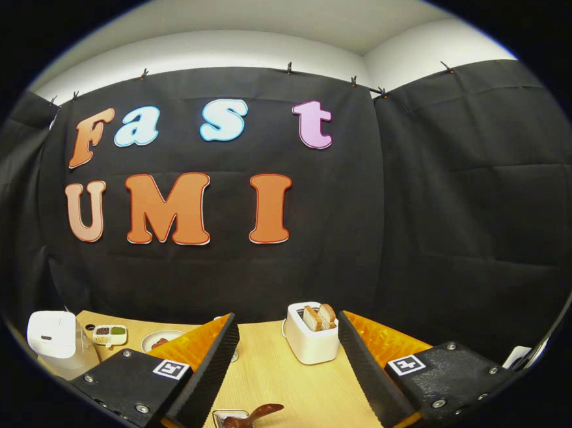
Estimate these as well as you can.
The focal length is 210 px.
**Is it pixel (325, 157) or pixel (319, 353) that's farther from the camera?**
pixel (325, 157)

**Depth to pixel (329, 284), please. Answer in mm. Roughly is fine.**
about 862 millimetres

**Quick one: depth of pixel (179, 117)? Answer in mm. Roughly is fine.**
about 684 millimetres

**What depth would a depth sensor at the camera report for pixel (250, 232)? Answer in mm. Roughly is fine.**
about 789 millimetres

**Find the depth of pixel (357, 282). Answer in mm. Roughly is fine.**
about 853 millimetres

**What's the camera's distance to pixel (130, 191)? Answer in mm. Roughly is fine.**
about 650 millimetres

